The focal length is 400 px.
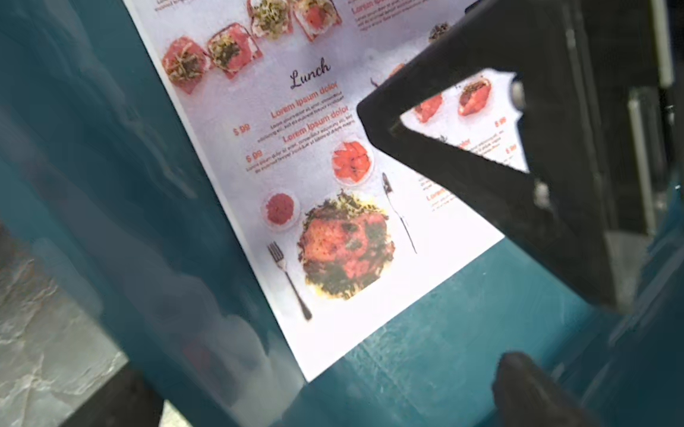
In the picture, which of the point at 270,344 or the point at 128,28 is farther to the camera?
the point at 270,344

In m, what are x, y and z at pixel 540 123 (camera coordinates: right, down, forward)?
(0.042, -0.018, 0.085)

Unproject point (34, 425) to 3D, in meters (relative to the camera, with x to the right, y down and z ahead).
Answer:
(-0.112, 0.071, 0.151)

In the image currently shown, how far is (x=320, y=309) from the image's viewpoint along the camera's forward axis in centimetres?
17.3

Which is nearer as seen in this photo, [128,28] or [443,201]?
[128,28]

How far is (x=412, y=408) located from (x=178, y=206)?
134mm

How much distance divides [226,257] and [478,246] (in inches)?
4.52

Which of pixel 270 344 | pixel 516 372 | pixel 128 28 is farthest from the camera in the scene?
pixel 270 344

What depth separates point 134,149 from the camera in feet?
0.438

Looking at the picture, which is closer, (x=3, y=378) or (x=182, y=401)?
(x=182, y=401)

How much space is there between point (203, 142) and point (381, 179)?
7.5 cm

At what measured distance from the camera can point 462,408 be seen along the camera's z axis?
0.204 meters

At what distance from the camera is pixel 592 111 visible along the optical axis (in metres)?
0.075

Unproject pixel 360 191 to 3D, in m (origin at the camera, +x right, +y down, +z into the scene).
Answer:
(0.007, -0.010, 0.170)

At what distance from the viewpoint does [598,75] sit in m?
0.071

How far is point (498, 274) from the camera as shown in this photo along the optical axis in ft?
0.659

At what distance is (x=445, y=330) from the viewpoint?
0.196 meters

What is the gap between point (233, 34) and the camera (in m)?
0.143

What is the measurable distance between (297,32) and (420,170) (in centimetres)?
7.2

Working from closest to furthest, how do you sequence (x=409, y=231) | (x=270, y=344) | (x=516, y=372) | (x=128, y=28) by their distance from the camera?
1. (x=516, y=372)
2. (x=128, y=28)
3. (x=270, y=344)
4. (x=409, y=231)

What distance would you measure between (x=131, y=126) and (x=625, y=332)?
0.796 feet

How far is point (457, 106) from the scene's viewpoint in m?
0.179

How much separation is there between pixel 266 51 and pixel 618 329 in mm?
212
